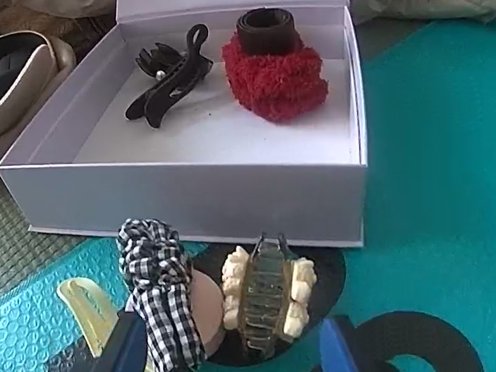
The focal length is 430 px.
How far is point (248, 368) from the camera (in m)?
0.21
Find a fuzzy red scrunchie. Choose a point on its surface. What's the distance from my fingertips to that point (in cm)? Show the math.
Where the fingertips would meet: at (235, 328), depth ≈ 12.9 cm
Fuzzy red scrunchie: at (280, 88), depth ≈ 29.8 cm
Forward = object depth - fingertip depth = 29.8 - 12.9 = 16.9 cm
Right of the fingertips ≈ 3.3 cm
Down from the fingertips ≈ -12.2 cm
Total distance = sqrt(forward^2 + right^2 + down^2) = sqrt(16.9^2 + 3.3^2 + (-12.2)^2) = 21.1 cm
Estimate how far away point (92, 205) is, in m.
0.26
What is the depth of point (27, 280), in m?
0.26
